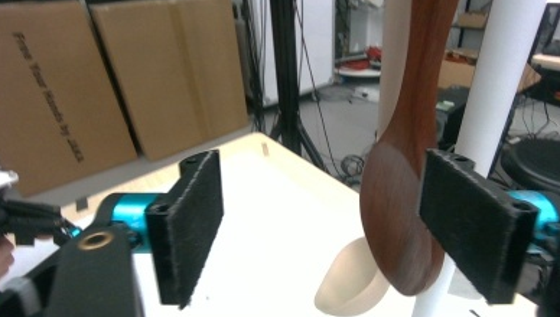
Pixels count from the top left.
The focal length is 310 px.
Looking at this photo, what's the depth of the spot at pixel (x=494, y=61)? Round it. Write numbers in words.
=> Thirteen centimetres.
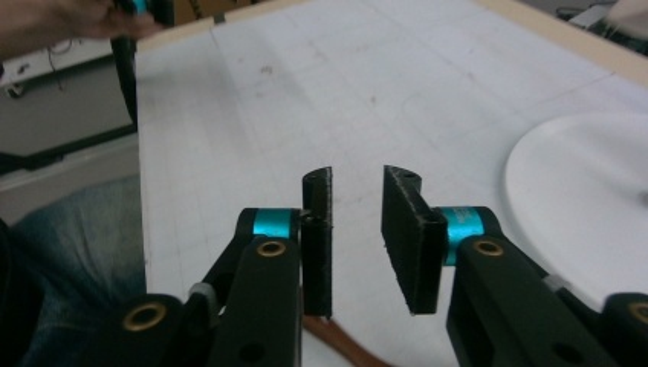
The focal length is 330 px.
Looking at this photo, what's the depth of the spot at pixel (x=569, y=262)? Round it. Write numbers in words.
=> Twenty-two centimetres.
